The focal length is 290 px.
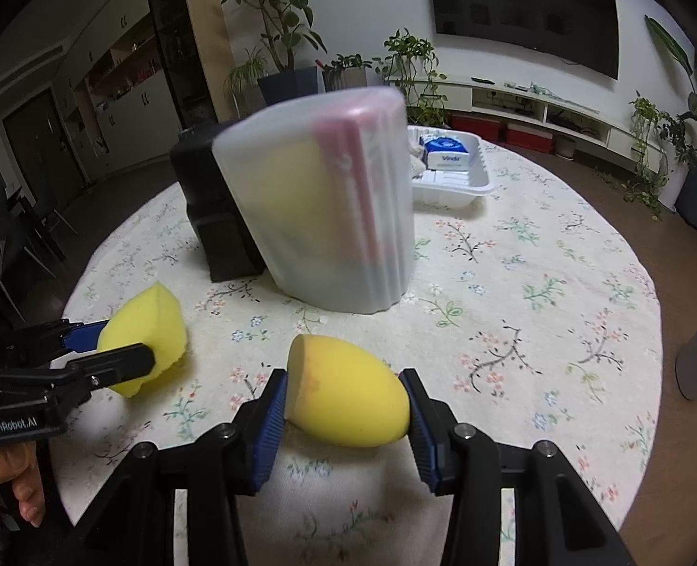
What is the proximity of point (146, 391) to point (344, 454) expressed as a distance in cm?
14.4

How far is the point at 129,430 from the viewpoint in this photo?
0.135 metres

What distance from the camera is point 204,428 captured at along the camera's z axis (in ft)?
0.451

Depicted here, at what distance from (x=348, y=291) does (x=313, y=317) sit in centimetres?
3.2

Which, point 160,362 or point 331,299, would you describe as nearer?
point 160,362

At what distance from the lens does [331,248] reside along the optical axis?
153 mm

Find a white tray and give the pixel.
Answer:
[456,184]

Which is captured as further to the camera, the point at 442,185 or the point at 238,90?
the point at 238,90

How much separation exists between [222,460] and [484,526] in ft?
0.217

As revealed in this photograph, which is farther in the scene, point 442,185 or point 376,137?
point 442,185

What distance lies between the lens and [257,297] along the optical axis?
0.207 metres

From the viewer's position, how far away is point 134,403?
5.88 inches

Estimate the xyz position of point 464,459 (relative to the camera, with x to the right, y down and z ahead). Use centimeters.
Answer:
(3.2, 4.7, 6.4)

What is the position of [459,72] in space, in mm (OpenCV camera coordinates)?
(741, -1424, 1460)

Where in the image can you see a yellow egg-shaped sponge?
[347, 398]

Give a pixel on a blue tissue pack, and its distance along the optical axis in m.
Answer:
[446, 153], 0.300 m

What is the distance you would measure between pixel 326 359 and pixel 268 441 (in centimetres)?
3.3

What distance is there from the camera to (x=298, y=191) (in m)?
0.135

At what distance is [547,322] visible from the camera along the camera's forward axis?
16.0 cm

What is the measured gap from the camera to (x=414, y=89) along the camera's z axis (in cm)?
140.0
